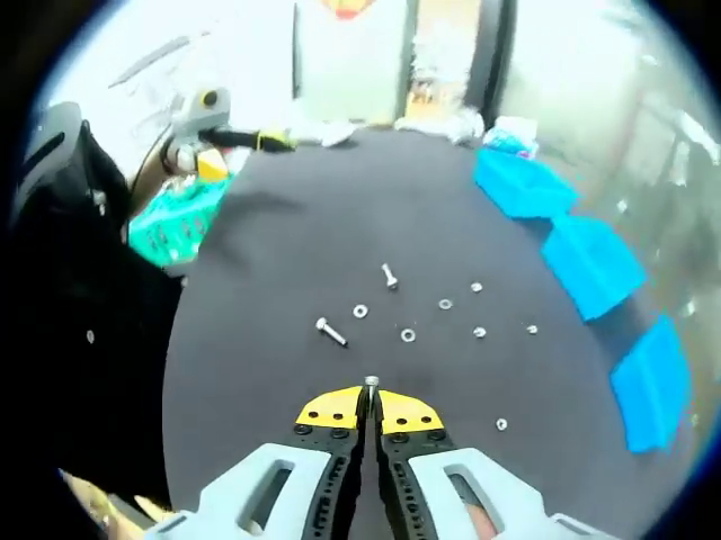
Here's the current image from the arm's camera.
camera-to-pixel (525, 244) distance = 10.0in
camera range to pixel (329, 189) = 11.7in
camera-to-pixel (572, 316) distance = 7.3in
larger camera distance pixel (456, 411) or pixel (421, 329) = pixel (421, 329)
